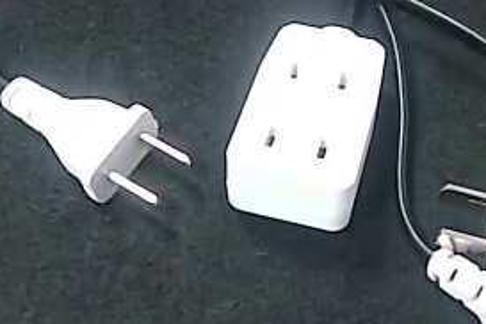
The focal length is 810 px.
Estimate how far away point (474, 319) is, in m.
0.187
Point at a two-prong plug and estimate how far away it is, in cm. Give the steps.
Location: (102, 137)
Opposite edges: (61, 163), (121, 107)
Apparent size = √((121 − 61)² + (163 − 107)²) = 82 px
True size ≈ 1.9 cm
Distance = focal length × true size ÷ apparent size = 810 × 1.9 ÷ 82 = 18.8 cm
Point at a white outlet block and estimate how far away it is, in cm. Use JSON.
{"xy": [299, 141], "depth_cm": 18.1}
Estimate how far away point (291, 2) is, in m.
0.225
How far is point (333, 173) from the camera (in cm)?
17.8
